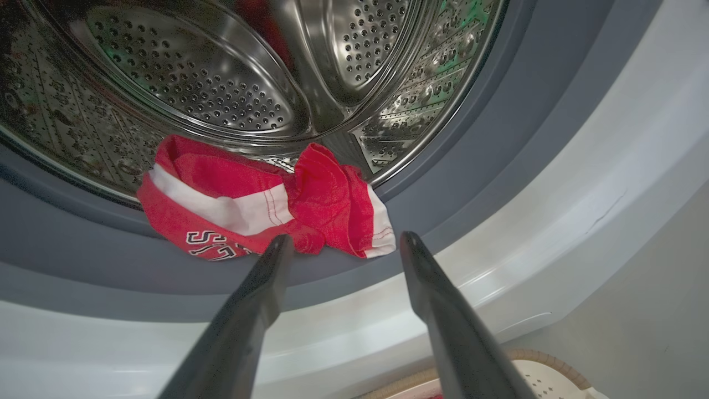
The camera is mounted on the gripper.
I want to know how far the spot at pixel (170,328) is from the camera. Give it in millimetres. Digits only.
=> 180
Let me know the depth of the spot at pixel (548,35). Give it in millimetres. Digits only.
=> 114
Compute the depth of the spot at pixel (167,365) in camera coordinates. Give it in millimetres. Digits only.
=> 207
What distance is the spot at pixel (136,361) from the camera at (millimetres)? Digits only.
=> 192
